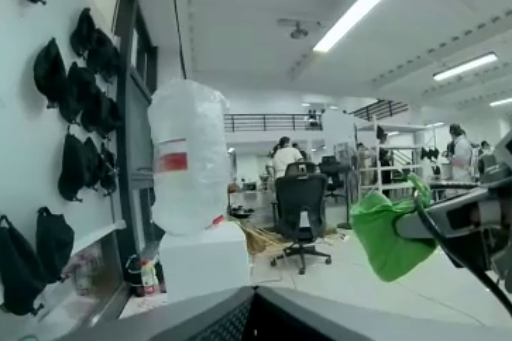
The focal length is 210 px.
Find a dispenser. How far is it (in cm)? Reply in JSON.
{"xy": [202, 262], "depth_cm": 61.5}
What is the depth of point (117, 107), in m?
1.055
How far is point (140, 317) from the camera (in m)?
0.071
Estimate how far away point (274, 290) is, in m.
0.098
